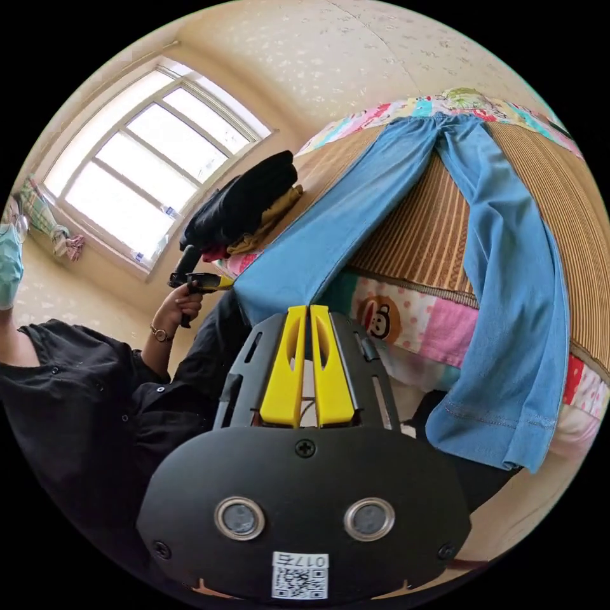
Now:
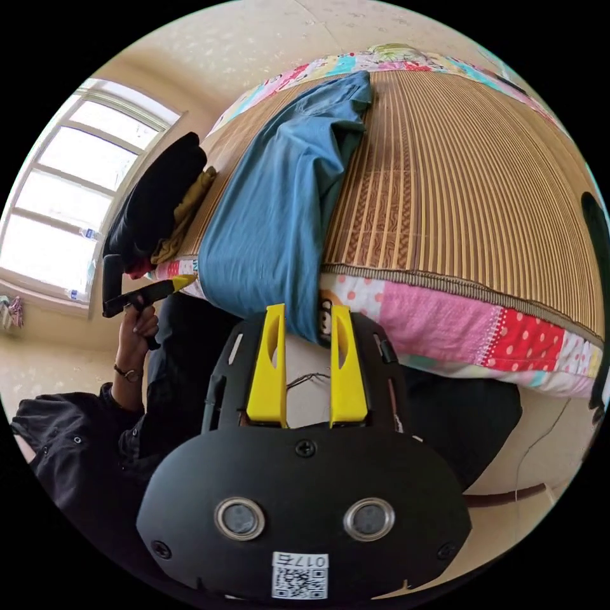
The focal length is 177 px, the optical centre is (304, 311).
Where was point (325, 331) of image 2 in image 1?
[378, 332]
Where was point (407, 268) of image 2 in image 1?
[455, 289]
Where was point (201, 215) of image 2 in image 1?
[285, 223]
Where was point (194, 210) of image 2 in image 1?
[278, 218]
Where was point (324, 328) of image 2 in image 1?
[377, 329]
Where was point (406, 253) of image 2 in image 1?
[457, 278]
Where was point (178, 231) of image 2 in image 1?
[261, 231]
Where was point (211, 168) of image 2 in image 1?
[299, 186]
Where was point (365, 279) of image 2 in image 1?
[420, 294]
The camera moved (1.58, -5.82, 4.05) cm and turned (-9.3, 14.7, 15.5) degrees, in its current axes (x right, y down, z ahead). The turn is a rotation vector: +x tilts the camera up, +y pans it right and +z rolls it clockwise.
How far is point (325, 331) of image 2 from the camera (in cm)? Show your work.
Match in image 1: (378, 332)
Lens distortion: small
With the camera's turn undone = (378, 332) rotated by (9.3, -14.7, -15.5) degrees = (328, 290)
Parallax in y = 290 - 331 = -41 px
Pixels from centre = 290 - 311 = -21 px
Depth = (focal length * move down - pixels from centre * move ahead) / parallax = (177 * (-5.82) - (-21) * 4.05) / (-41) = (-1030.14 - (-85.05)) / (-41) = -945.09 / (-41) = 23.1 cm
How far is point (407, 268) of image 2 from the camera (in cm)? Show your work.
Match in image 1: (455, 289)
Lens distortion: too large to triangulate
Estimated depth ≈ 16.8 cm
